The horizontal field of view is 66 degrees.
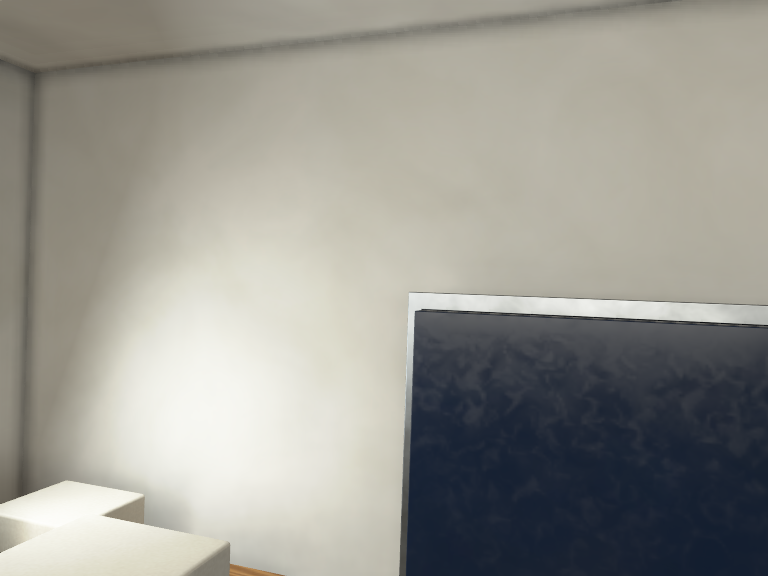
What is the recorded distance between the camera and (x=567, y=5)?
100.8 centimetres

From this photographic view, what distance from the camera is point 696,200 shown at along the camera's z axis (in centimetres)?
96.8

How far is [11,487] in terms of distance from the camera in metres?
1.417

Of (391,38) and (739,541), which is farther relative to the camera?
(391,38)

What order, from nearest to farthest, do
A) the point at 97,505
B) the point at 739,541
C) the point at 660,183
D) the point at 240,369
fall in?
the point at 739,541
the point at 660,183
the point at 97,505
the point at 240,369

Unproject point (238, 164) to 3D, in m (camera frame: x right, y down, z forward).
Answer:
(-0.310, -0.263, 1.251)

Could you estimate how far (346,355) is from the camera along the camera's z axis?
1168mm

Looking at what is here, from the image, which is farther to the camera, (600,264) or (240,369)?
(240,369)

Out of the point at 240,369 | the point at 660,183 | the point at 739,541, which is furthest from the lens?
the point at 240,369

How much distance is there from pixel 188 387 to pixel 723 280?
1061mm

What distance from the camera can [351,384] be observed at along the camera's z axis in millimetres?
1164

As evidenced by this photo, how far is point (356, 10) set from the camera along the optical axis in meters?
1.053

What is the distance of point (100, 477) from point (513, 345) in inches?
40.79

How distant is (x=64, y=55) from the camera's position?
51.87 inches

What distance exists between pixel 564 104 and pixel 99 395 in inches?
46.62

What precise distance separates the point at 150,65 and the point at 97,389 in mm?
754

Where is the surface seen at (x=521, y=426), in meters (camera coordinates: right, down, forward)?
(0.211, 0.212, 0.901)

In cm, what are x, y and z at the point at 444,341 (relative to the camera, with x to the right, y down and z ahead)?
(9.7, 8.6, 94.1)

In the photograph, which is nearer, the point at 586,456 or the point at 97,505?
the point at 586,456

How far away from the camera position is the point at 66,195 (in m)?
1.405

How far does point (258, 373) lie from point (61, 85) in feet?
2.817

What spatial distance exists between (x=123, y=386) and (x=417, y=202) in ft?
2.620

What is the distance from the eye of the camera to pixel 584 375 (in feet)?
2.861
